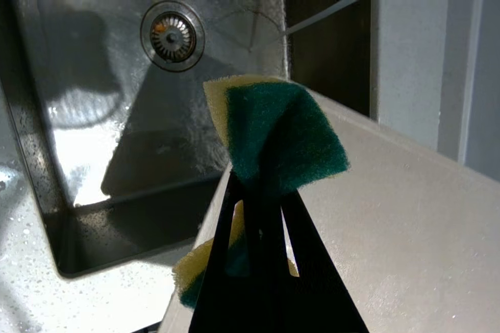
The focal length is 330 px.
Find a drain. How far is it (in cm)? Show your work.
Position in the image: (171, 26)
Edges: (141, 36), (204, 36)
Apparent size = 204 - 141 = 63 px
Real size ~ 11.3 cm
Depth = focal length * real size / apparent size = 330 * 11.3 / 63 = 59.2 cm
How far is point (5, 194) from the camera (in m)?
0.334
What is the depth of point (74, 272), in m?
0.395
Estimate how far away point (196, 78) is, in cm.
61.2
